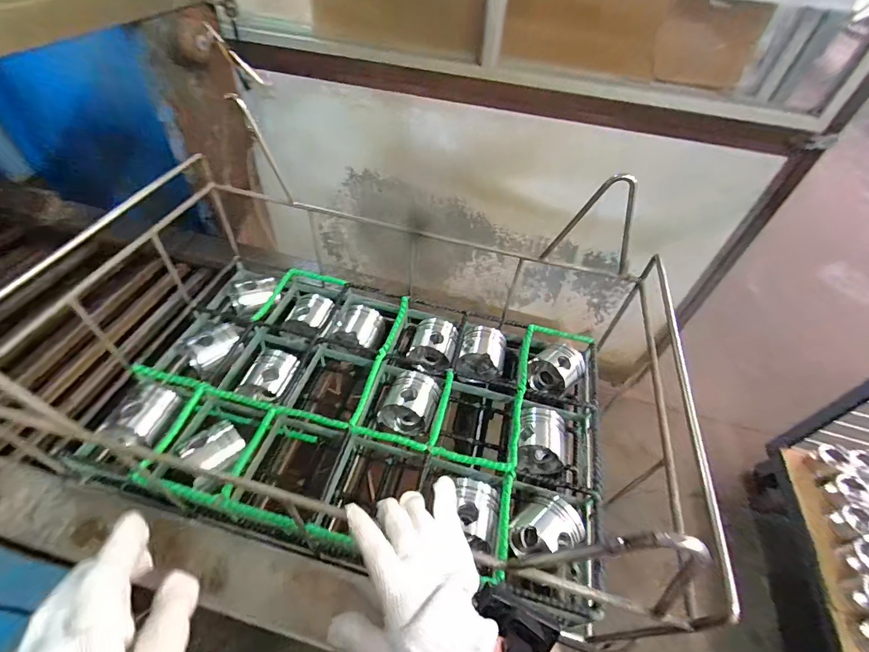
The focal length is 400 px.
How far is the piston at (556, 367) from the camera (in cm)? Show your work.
Endpoints: (527, 370), (586, 370)
Real span ≈ 11.6 cm
Apparent span = 586 - 527 = 59 px
Depth = focal length * real span / apparent span = 400 * 11.6 / 59 = 78.6 cm
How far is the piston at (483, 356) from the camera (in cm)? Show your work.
Endpoints: (480, 324), (481, 381)
Real span ≈ 11.6 cm
Apparent span = sqrt((481 - 480)^2 + (381 - 324)^2) = 57 px
Depth = focal length * real span / apparent span = 400 * 11.6 / 57 = 81.4 cm
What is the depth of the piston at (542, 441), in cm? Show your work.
Endpoints: (542, 407), (542, 476)
Real span ≈ 12.1 cm
Apparent span = 476 - 407 = 69 px
Depth = focal length * real span / apparent span = 400 * 12.1 / 69 = 70.1 cm
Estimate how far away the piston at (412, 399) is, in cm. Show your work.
Endpoints: (423, 373), (396, 433)
Real span ≈ 11.9 cm
Apparent span = sqrt((423 - 396)^2 + (433 - 373)^2) = 66 px
Depth = focal length * real span / apparent span = 400 * 11.9 / 66 = 72.1 cm
